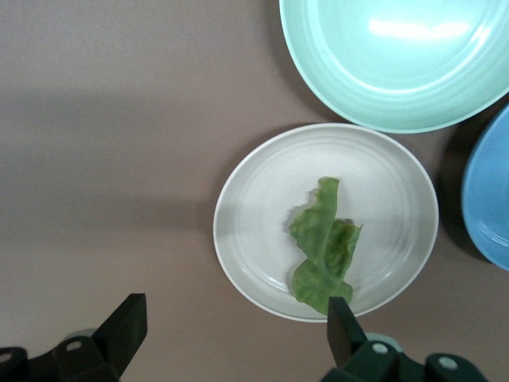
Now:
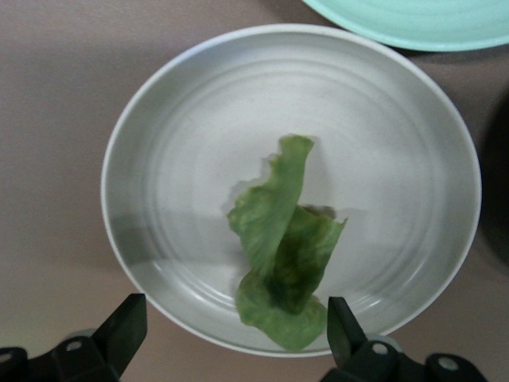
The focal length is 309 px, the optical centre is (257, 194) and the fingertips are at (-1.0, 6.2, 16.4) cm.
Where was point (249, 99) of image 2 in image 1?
[300, 158]
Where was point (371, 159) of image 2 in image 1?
[373, 188]
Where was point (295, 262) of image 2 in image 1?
[334, 252]
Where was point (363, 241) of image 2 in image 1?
[373, 237]
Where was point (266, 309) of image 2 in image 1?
[315, 286]
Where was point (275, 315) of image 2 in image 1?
[321, 290]
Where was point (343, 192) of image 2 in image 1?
[358, 209]
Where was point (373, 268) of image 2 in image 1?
[382, 253]
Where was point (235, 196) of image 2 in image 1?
[293, 215]
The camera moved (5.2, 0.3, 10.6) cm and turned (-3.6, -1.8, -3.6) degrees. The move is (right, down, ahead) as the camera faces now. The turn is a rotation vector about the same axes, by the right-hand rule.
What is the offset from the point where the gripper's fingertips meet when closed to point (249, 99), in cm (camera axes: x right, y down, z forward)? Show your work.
In image 1: (300, 158)
Lens distortion: small
With the camera's turn undone = (300, 158) rotated by (3.6, 1.8, 3.6) degrees = (313, 141)
Parallax in x = 313 - 249 = 64 px
Pixels from centre = 313 - 257 = 56 px
Depth = (focal length · move right - pixels from centre · move ahead) / parallax = (309 · 5.2 - 56 · 10.6) / 64 = (1606.8 - 593.6) / 64 = 1013.2 / 64 = 15.8 cm
Right of the camera = (x - centre x) · depth / focal length = (249 - 257) · 15.8 / 309 = -0.4 cm
Down from the camera = (y - centre y) · depth / focal length = (99 - 194) · 15.8 / 309 = -4.9 cm
Offset = (right, down, depth) - fingertips = (-0.4, -4.9, 15.8) - (-1.0, 6.2, 16.4) = (0.6, -11.1, -0.6) cm
Would closing now pinch that exact spot? no
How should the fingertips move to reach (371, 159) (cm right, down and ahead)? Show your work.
In image 1: (373, 188)
Lens distortion: small
With the camera's turn undone = (373, 188) rotated by (3.6, 1.8, 3.6) degrees = (385, 176)
Parallax in y = 176 - 159 = 17 px
Pixels from centre = 176 - 194 = -18 px
Depth = (focal length · move down - pixels from centre · move ahead) / parallax = (309 · 0.3 - (-18) · 10.6) / 17 = (92.7 - (-190.8)) / 17 = 283.5 / 17 = 16.7 cm
Right of the camera = (x - centre x) · depth / focal length = (371 - 257) · 16.7 / 309 = 6.2 cm
Down from the camera = (y - centre y) · depth / focal length = (159 - 194) · 16.7 / 309 = -1.9 cm
Offset = (right, down, depth) - fingertips = (6.2, -1.9, 16.7) - (-1.0, 6.2, 16.4) = (7.2, -8.1, 0.3) cm
Would closing now pinch that exact spot? no
